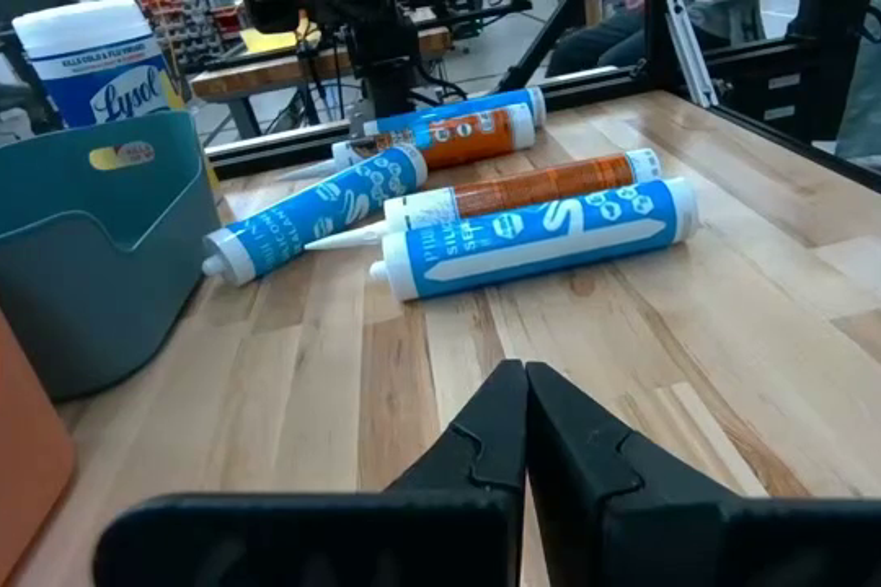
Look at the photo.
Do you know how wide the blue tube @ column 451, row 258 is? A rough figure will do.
~5 cm
